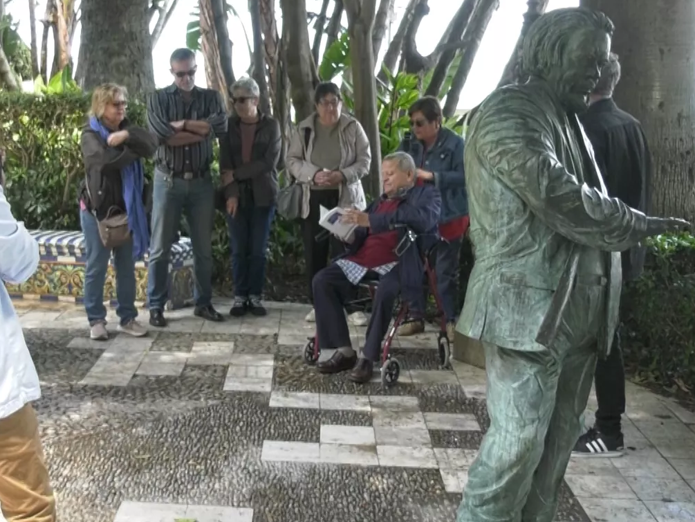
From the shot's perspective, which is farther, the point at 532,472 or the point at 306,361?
the point at 306,361

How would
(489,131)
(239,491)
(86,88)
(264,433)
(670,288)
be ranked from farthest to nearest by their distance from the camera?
(86,88), (670,288), (264,433), (239,491), (489,131)

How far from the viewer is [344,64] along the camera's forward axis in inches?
448

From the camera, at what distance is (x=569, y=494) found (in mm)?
4377

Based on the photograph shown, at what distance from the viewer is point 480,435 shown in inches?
201

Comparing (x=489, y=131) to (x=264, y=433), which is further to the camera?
(x=264, y=433)

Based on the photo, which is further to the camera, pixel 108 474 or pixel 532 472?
pixel 108 474

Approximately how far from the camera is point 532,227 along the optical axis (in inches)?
128

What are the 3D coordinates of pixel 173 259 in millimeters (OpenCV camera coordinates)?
(-1443, -13, 7732)

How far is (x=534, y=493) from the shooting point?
355 centimetres

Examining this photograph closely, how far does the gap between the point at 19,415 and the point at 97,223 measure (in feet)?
14.0

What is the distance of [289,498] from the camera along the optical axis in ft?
13.7

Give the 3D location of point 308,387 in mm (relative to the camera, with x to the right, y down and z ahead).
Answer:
(-241, 771, 5791)

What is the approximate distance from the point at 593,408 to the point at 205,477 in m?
2.41

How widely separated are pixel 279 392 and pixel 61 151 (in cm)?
416

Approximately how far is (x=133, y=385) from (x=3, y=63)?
10.1 metres

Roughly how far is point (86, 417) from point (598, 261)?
3.00 metres

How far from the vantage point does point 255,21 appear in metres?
12.2

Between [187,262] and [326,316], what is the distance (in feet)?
7.38

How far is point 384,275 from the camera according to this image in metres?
6.02

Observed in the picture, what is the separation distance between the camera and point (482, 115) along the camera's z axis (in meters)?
3.29

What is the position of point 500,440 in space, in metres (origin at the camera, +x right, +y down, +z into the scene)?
(0.52, 0.62, 3.36)

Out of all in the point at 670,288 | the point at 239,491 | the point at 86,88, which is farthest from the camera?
the point at 86,88
